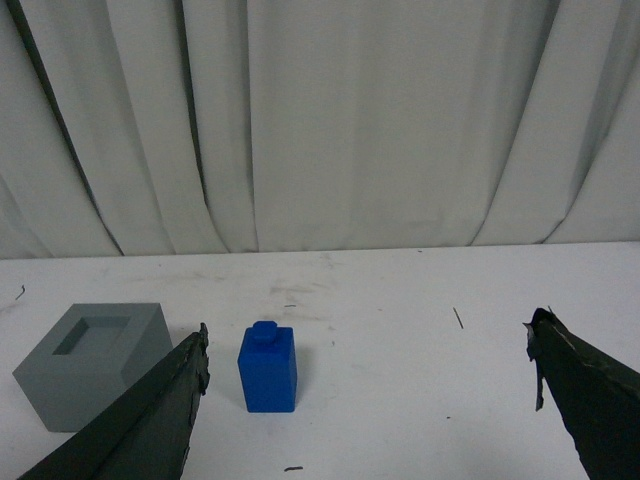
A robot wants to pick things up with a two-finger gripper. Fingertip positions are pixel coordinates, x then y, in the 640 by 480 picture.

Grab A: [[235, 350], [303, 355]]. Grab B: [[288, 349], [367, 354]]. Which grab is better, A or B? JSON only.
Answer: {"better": "A", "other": "finger_hits_object"}

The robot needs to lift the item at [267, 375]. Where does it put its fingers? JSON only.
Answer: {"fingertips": [[231, 355], [304, 354]]}

